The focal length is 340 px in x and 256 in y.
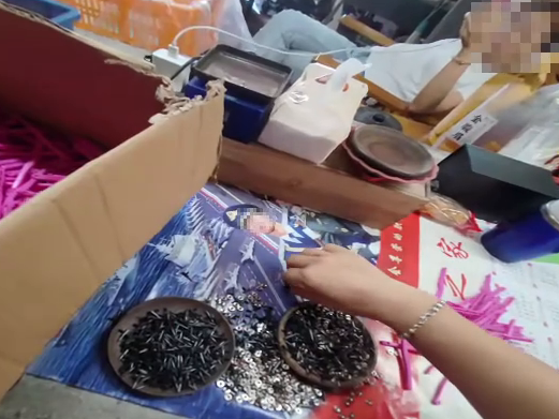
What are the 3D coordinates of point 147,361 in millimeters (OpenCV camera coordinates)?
(-119, 181, 271)

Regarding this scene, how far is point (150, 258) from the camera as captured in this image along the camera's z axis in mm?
366

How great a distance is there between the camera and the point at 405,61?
1339mm

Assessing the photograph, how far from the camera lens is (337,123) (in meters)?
0.402

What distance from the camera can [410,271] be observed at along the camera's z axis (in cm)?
49.5

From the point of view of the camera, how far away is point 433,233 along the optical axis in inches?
22.70

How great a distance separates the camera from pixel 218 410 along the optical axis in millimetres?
274

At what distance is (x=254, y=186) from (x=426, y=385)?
38.6 cm

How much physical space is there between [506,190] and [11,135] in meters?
0.690

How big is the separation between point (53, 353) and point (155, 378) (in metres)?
0.099

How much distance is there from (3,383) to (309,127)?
39.7 cm

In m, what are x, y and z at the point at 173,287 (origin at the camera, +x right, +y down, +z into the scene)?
(-0.118, 0.114, 0.348)

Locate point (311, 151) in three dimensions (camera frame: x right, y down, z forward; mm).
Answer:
(34, -88, 426)

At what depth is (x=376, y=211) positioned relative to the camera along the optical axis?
508 mm

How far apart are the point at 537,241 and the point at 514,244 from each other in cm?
3.2

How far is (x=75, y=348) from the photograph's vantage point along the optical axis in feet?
0.885

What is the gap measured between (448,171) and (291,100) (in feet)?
1.160

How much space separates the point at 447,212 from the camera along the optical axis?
581 millimetres
